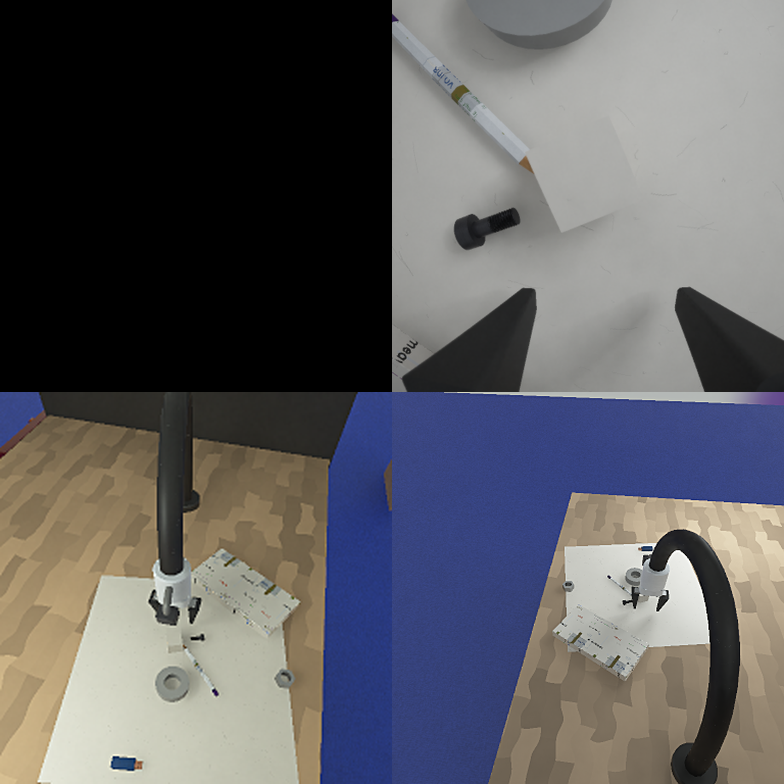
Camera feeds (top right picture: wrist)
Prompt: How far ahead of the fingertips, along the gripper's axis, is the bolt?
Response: Approximately 0.7 cm.

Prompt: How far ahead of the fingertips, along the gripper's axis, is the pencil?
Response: Approximately 1.1 cm.

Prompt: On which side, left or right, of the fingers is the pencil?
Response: Left.

